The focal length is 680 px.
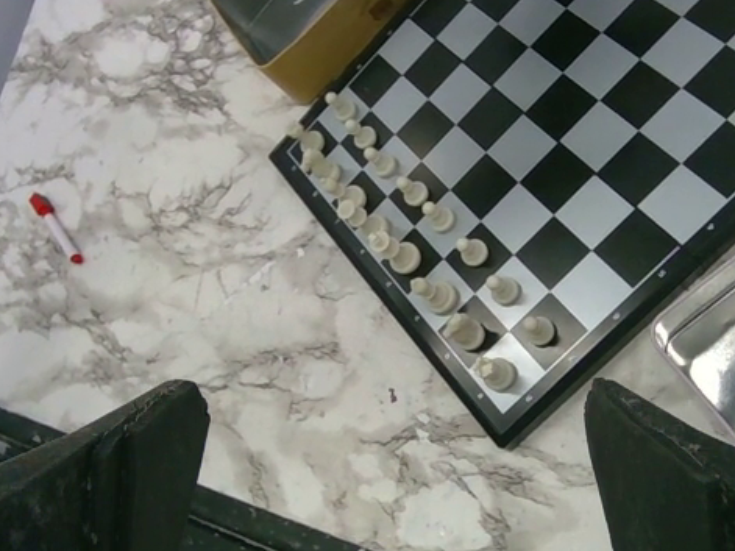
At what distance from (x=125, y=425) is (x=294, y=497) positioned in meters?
0.344

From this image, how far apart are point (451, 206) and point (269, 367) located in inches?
6.76

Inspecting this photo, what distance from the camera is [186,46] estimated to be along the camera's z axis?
63.3 centimetres

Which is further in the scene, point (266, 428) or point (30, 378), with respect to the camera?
point (30, 378)

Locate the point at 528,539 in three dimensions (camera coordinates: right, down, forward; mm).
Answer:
(87, 142, 352)

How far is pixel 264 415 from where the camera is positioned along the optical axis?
0.468m

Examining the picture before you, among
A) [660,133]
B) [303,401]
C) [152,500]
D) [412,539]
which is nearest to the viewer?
[152,500]

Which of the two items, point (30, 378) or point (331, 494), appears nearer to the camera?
point (331, 494)

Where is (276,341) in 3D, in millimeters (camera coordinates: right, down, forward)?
(-63, 47, 481)

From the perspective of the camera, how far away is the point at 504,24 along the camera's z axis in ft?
1.427

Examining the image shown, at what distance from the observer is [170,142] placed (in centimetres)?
60.7

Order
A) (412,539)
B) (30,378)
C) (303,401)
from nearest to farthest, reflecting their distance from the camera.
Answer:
(412,539)
(303,401)
(30,378)

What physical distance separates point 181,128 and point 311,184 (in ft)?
0.597

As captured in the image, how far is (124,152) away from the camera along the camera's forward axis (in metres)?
0.637

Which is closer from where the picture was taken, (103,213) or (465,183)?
(465,183)

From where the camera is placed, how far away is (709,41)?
0.361 m

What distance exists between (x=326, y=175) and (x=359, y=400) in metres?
0.154

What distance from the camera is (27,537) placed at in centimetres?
8.3

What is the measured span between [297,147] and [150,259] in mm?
169

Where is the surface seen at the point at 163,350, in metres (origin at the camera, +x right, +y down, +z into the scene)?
(-0.159, 0.059, 0.538)

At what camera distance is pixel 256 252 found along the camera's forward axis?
0.516m

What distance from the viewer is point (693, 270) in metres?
0.333

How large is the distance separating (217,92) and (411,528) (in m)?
0.395
